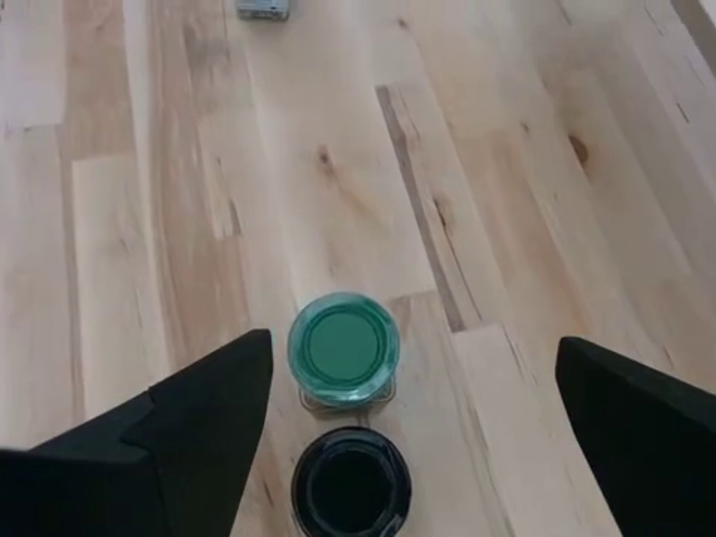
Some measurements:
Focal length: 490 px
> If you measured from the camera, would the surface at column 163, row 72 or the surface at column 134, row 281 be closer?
The surface at column 134, row 281
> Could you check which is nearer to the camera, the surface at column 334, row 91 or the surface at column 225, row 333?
The surface at column 225, row 333
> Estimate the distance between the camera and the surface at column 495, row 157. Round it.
Approx. 35 cm
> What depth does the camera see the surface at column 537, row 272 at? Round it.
Approx. 32 cm
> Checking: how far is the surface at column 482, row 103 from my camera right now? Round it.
Approx. 37 cm
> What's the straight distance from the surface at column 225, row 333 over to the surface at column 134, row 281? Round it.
Approx. 7 cm
